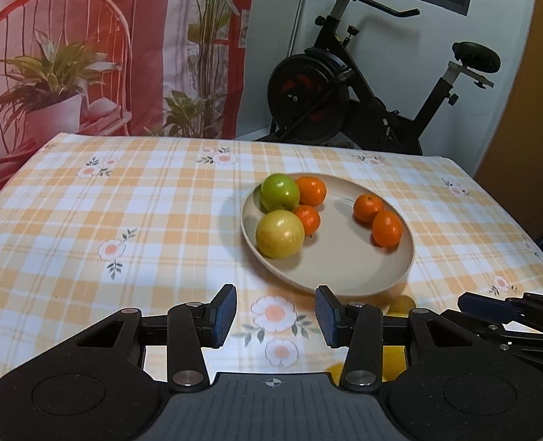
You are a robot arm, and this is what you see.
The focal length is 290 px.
* **3D distance between pixel (70, 348) and pixel (414, 105):** 155 centimeters
* **pixel (340, 113) observed depth:** 128 centimeters
* **camera range to pixel (414, 105):** 126 centimeters
* **distance camera to pixel (84, 203):** 32 centimeters
* **pixel (70, 348) or pixel (367, 165) in front:** pixel (70, 348)
* **pixel (396, 271) observed depth:** 28 centimeters
* **pixel (432, 298) depth from viewpoint:** 28 centimeters
